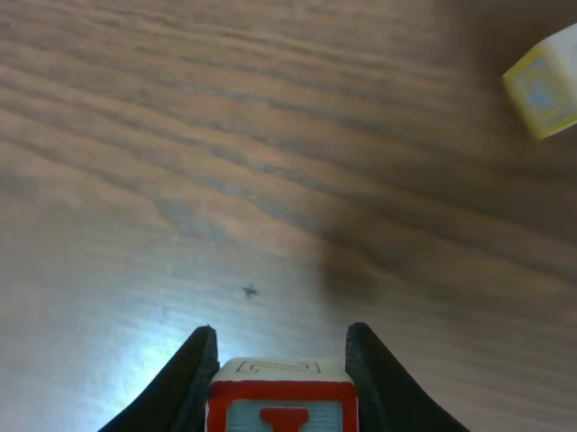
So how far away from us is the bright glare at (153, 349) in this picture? It's roughly 16.3 cm from the lens.
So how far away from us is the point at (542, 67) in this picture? About 13.5 cm from the camera.
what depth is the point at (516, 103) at The depth is 15.8 cm.
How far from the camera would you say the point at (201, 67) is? I'd say 17.0 cm.
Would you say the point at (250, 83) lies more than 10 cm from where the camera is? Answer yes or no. Yes
